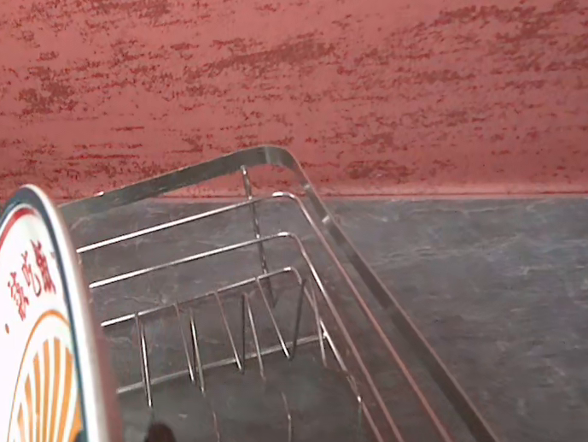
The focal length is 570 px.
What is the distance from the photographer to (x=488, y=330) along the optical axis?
423 millimetres

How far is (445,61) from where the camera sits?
482 millimetres

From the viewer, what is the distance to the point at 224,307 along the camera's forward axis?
0.452 meters

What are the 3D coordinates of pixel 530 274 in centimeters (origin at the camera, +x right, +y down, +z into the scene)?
(14.5, 2.9, 45.5)

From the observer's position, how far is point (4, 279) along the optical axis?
0.566 feet

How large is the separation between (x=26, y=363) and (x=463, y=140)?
42.6 cm

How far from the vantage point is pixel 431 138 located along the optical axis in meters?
0.524

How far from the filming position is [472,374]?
400mm

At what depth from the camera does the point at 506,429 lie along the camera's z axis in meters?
0.373

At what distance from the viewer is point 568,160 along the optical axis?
52.6 centimetres

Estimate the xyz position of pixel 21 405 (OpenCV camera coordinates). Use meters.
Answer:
(-0.083, 0.054, 0.170)

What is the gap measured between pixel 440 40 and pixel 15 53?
377mm

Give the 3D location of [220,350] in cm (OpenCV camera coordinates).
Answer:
(-5.5, 8.3, 42.0)

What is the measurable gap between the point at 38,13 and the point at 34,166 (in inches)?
7.11

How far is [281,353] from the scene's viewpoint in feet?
1.368
